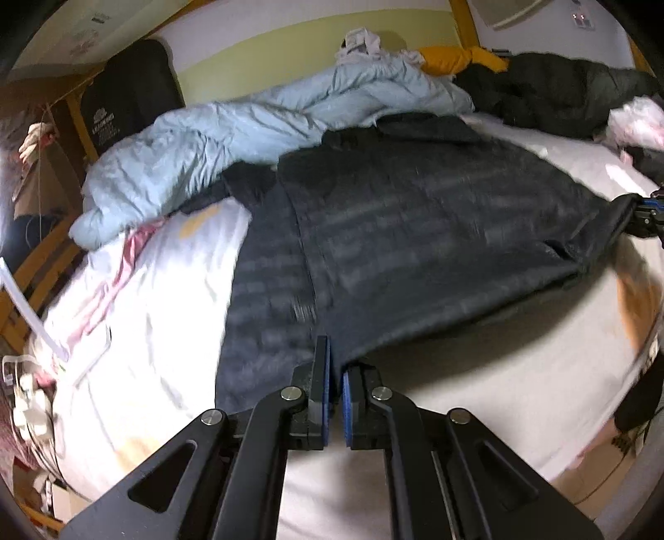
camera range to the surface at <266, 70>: 81.5 cm.
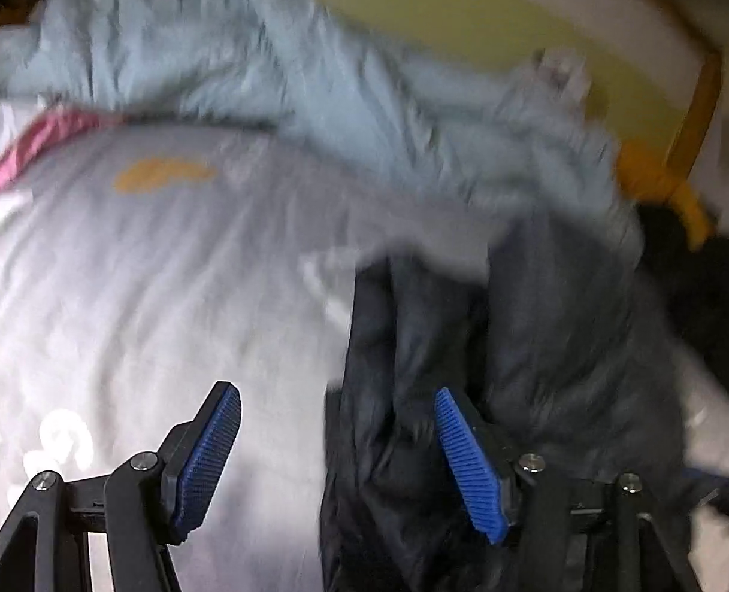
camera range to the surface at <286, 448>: 20.0 cm.
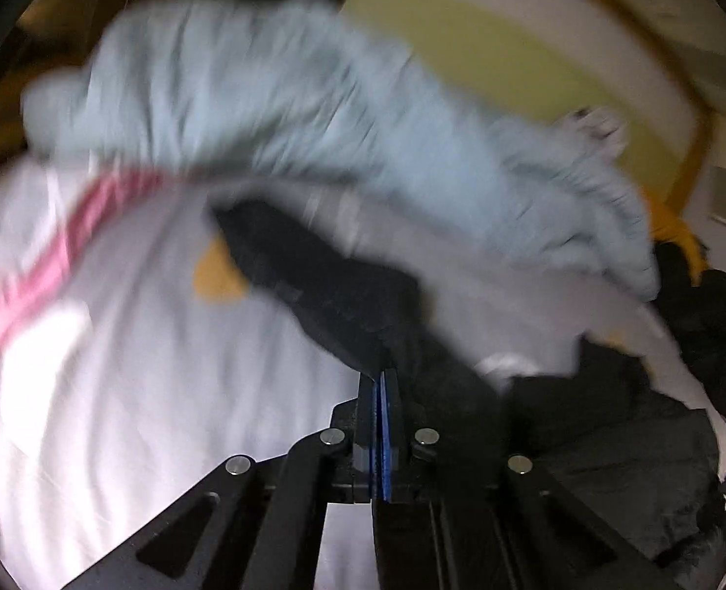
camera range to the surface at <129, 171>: 28.9 cm.
